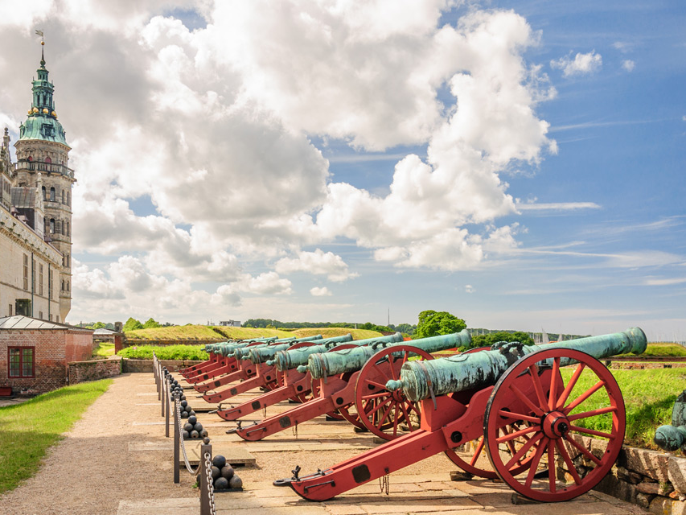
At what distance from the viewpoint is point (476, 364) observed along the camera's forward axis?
6.44m

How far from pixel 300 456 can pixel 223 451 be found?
1.07m

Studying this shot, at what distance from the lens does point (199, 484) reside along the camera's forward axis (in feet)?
23.2

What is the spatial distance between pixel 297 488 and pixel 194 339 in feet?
124

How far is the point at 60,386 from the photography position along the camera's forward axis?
23189 mm

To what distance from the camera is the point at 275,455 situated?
29.7 ft

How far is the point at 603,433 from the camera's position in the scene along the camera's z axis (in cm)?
614

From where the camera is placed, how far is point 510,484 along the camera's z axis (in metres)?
5.79

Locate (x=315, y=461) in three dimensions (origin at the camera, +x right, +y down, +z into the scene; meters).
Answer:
(-0.37, 2.77, 8.63)

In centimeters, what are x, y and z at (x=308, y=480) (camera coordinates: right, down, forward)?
(-33, 214, 607)

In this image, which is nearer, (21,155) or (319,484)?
(319,484)

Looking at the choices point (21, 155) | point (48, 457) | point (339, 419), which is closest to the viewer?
point (48, 457)

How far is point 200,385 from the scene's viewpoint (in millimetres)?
18434

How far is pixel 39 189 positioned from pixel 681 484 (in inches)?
2054

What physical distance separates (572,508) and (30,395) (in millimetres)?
21598

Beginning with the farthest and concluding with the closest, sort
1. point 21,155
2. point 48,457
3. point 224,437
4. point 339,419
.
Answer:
point 21,155
point 339,419
point 224,437
point 48,457

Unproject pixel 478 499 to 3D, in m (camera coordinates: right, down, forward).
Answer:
(1.36, 2.41, 6.30)

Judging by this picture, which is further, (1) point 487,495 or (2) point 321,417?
(2) point 321,417

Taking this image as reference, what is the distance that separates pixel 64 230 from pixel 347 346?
53.7m

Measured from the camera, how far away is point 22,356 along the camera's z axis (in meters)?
23.1

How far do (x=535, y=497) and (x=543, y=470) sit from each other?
1.35 meters

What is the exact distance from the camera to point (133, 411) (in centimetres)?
1428

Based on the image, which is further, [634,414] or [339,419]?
[339,419]
